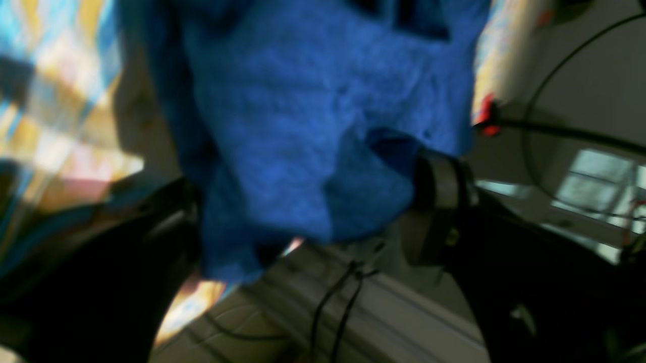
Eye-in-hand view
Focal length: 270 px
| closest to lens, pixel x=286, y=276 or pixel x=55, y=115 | Pixel x=55, y=115 |
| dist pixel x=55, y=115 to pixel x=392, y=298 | 7.9 inches |
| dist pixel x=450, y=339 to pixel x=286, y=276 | 4.8 inches |
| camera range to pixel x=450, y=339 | 7.0 inches |
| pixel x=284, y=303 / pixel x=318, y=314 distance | 1.3 inches |
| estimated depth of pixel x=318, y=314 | 7.5 inches |
